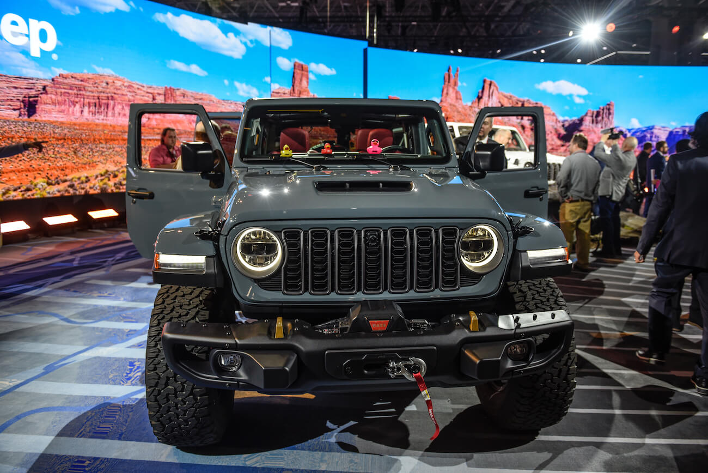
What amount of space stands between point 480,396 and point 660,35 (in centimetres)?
1268

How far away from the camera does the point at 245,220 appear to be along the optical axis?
79.6 inches

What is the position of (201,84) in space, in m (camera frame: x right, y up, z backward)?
(-3.15, 3.13, -9.90)

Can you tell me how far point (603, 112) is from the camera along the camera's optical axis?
13148 mm

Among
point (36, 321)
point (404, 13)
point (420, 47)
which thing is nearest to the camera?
point (36, 321)

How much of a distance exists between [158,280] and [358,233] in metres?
0.94

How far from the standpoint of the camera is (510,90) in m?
13.7

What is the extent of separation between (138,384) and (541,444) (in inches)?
96.5

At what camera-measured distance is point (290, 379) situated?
1.88m

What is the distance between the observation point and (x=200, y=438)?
2.34m

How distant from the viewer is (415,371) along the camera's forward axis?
75.7 inches

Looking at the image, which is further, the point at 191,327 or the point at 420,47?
the point at 420,47

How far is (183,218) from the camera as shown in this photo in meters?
2.58

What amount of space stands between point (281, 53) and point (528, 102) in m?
7.56

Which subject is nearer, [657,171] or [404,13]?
[657,171]

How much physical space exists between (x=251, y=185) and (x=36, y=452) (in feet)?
5.56

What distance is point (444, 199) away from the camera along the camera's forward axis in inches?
85.7

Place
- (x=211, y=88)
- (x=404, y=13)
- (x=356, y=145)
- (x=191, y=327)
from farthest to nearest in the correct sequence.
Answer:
(x=404, y=13) > (x=211, y=88) > (x=356, y=145) > (x=191, y=327)

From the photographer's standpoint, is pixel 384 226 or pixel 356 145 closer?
pixel 384 226

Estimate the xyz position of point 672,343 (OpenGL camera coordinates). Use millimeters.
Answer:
(2629, -879, -3959)

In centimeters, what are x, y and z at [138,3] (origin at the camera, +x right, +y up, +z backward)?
(-404, 435, -896)

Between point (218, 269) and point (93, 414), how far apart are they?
136 cm

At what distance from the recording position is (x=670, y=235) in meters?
3.22
